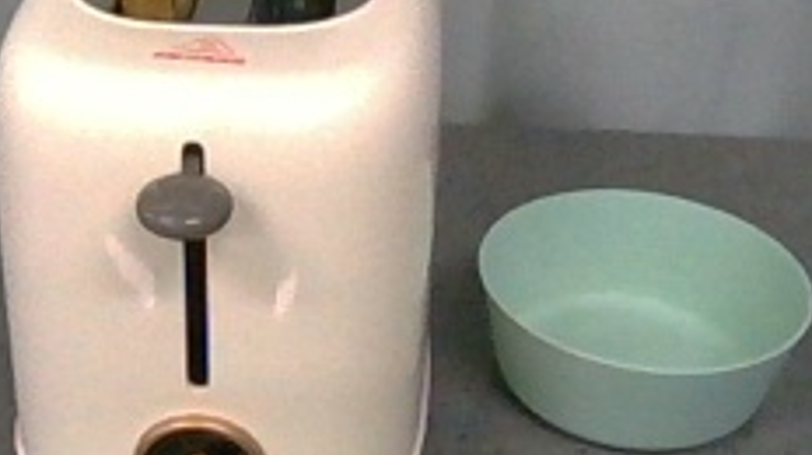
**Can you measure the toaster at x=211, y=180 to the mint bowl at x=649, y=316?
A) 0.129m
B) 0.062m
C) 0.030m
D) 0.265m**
D

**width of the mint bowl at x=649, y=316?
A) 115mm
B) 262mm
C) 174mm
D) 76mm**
A

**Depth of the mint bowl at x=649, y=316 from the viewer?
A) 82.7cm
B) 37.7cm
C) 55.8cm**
C

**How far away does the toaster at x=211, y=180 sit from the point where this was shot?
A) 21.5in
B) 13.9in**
B

